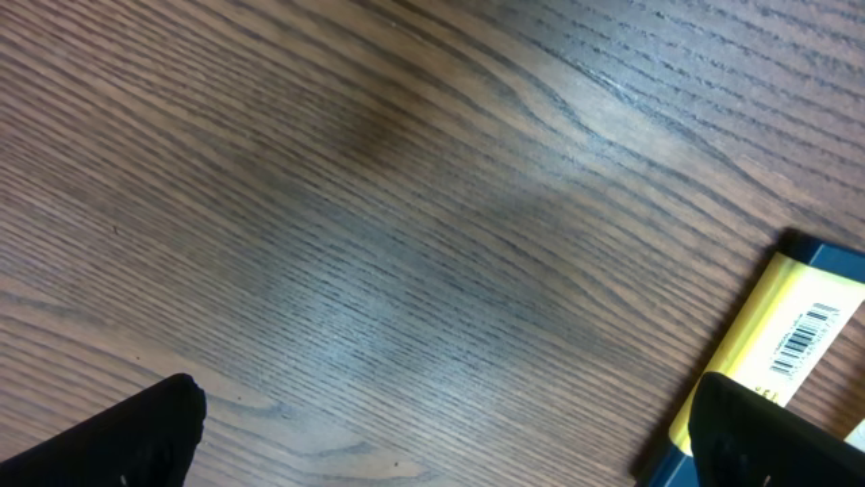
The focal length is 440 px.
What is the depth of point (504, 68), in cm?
12.9
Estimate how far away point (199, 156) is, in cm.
14.8
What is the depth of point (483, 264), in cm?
15.2
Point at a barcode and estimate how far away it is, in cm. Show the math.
Location: (812, 323)
Edge pixels: (779, 373), (825, 304)
Apparent span = sqrt((825 - 779)^2 + (373 - 304)^2) = 83 px
Actual span: about 2.5 cm
Depth = focal length * actual span / apparent span = 440 * 2.5 / 83 = 13.3 cm
